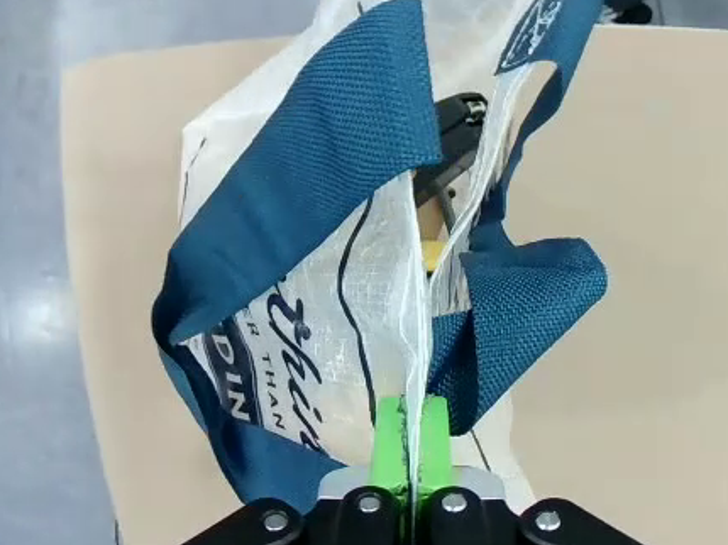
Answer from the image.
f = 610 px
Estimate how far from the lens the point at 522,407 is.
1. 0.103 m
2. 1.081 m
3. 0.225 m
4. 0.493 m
4
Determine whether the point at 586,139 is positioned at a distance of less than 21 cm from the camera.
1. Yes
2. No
2
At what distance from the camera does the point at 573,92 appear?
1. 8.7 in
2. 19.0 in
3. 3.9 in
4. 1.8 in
2
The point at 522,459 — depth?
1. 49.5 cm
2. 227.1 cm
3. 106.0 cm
1
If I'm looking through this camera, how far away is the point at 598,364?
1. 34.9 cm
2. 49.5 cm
2
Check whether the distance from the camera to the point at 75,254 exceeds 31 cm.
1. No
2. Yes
2
